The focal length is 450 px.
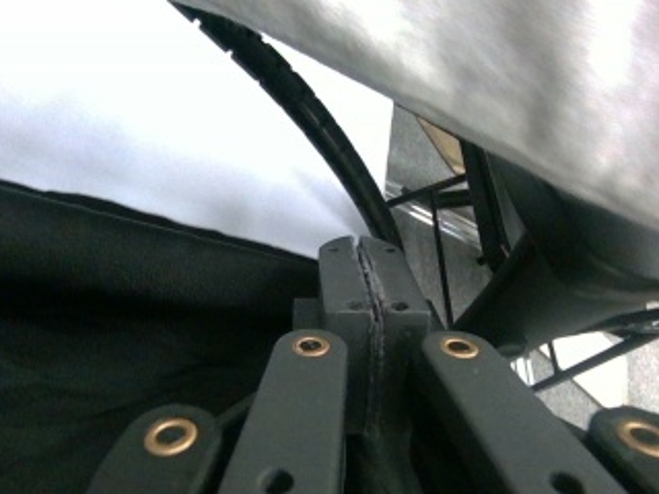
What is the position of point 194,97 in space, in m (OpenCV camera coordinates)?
(-0.055, -0.061, 0.180)

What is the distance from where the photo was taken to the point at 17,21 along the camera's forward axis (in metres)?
0.155

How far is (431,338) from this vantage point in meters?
0.076

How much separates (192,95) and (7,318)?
0.368ft

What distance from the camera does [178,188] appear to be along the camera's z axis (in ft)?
0.507

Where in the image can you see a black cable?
[314, 124]

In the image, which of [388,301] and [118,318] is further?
[118,318]

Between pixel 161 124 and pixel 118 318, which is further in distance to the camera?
pixel 161 124

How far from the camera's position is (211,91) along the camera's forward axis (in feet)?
0.612

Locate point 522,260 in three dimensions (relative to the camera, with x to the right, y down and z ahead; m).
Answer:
(0.120, 0.008, 0.282)

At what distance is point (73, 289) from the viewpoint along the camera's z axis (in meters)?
0.120

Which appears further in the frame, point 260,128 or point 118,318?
point 260,128

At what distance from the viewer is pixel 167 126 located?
0.545ft

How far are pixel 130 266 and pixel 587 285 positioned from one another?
181mm

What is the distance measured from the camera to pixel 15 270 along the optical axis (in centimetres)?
10.2

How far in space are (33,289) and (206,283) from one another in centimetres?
4.9

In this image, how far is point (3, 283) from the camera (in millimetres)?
97

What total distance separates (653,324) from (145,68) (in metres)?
0.867
